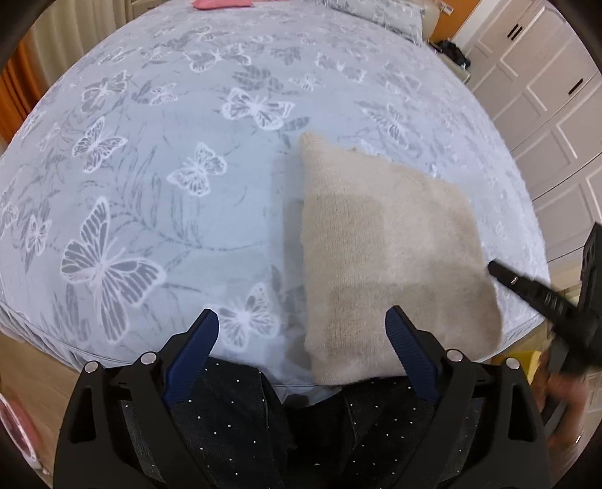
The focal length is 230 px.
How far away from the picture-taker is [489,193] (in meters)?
0.430

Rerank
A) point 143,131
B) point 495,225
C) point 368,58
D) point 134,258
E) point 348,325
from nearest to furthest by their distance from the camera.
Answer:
1. point 348,325
2. point 134,258
3. point 143,131
4. point 495,225
5. point 368,58

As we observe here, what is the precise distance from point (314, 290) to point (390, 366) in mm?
97

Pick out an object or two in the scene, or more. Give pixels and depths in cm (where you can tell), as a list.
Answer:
- butterfly bedspread [150,187]: 23.2 cm
- beige knit garment [387,256]: 20.0 cm
- pillow [376,14]

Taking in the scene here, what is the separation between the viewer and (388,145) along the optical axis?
1.180ft

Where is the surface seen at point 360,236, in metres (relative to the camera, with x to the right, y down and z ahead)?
(0.054, -0.008, 0.203)

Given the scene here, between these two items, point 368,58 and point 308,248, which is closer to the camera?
point 308,248

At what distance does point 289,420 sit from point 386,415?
0.102 metres

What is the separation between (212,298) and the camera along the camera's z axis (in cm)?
21.3

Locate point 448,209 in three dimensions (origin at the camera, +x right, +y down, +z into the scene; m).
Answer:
(0.196, -0.047, 0.259)

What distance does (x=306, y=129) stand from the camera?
1.052ft

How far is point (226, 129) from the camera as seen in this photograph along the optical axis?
0.287 m

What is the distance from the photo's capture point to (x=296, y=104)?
33.9 centimetres

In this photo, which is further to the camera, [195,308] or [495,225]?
[495,225]

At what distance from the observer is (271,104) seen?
32.5 cm

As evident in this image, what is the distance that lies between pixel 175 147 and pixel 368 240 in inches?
10.45

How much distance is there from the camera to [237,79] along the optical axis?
333mm

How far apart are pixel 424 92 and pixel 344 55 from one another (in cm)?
27.9
